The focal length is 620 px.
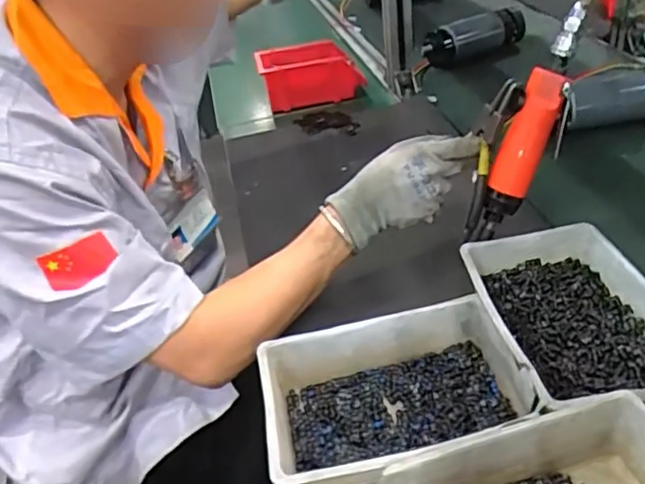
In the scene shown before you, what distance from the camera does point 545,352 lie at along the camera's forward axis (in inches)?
21.02

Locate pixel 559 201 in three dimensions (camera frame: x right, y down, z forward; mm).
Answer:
(286, -48, 732)

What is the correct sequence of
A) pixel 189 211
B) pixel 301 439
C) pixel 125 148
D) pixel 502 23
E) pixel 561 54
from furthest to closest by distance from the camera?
pixel 502 23 → pixel 189 211 → pixel 125 148 → pixel 561 54 → pixel 301 439

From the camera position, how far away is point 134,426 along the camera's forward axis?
728 mm

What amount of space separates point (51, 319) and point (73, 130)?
168 millimetres

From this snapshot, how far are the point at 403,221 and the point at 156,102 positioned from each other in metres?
0.34

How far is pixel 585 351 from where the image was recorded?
524mm

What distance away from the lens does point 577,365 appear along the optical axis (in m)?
0.51

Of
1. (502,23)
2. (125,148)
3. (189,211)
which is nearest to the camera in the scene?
(125,148)

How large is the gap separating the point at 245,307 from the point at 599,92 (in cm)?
65.5

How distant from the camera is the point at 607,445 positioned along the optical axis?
17.92 inches

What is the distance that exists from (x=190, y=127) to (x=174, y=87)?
5.3 centimetres

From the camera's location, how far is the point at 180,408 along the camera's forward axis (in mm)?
734

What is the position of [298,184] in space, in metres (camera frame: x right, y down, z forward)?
(-0.037, -0.092, 0.999)

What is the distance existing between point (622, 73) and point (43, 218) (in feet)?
2.70

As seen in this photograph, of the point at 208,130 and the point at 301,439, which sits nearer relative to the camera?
the point at 301,439

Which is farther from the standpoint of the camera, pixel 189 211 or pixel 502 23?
pixel 502 23

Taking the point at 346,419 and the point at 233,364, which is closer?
the point at 346,419

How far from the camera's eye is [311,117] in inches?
43.05

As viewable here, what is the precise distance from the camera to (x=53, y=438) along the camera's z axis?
2.425 ft

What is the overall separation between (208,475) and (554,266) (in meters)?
0.48

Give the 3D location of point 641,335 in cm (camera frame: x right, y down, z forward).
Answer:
(27.6, 8.1, 51.9)

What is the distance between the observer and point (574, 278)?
602 mm
